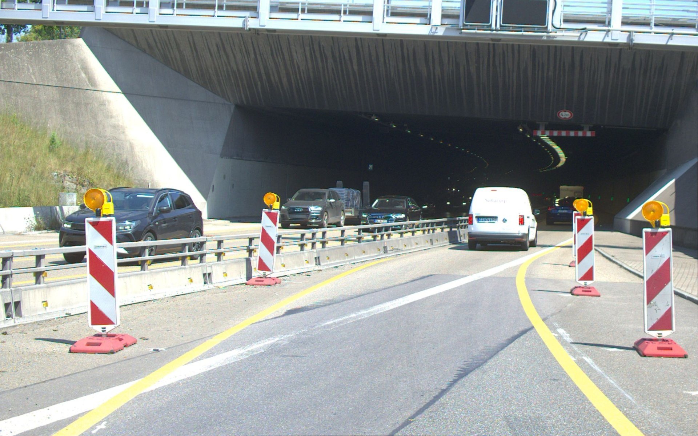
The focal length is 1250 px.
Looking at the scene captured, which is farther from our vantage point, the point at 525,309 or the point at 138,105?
the point at 138,105

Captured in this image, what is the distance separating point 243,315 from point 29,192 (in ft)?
102

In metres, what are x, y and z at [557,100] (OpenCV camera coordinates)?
(10.05, -5.36, 59.35)

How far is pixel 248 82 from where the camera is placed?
204 feet

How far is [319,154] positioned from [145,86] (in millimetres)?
20243

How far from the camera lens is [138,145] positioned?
58.2 m

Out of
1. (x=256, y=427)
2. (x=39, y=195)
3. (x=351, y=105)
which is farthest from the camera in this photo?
(x=351, y=105)

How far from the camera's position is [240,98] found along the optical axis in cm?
6305

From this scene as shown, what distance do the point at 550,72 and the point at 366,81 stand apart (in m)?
8.92

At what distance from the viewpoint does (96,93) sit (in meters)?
57.8

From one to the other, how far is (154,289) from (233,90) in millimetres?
46175

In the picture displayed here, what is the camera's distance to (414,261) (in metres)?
27.9

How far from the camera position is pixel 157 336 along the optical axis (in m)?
13.1

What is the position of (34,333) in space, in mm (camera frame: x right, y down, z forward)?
(-3305, 1261, 13195)

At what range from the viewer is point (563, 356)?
1208 centimetres

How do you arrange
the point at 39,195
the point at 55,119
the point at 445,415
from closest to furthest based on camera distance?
1. the point at 445,415
2. the point at 39,195
3. the point at 55,119

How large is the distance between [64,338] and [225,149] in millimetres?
48888

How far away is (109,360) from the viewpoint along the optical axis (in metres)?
11.3

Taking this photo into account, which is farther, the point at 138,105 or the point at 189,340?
the point at 138,105

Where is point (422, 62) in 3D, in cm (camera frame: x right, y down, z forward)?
(359, -706, 5846)

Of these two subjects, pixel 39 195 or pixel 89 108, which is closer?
pixel 39 195

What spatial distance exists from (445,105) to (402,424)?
174ft

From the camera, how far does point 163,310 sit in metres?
15.7
